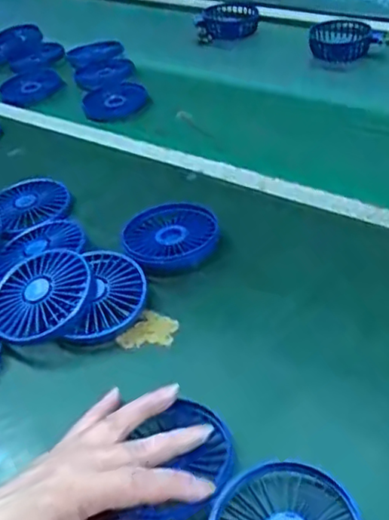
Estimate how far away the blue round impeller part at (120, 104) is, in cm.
80.9
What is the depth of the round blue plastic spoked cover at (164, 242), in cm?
54.4
